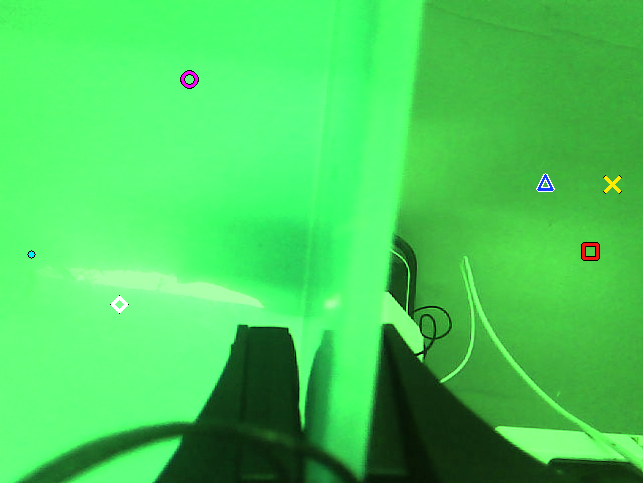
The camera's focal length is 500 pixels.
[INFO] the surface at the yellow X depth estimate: 103.4 cm
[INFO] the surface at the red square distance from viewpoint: 106.3 cm
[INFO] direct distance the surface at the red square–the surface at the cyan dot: 111.2 cm
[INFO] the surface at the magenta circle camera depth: 18.2 cm
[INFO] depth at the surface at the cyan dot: 18.1 cm
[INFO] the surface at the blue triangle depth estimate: 104.3 cm
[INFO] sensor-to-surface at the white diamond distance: 18.1 cm
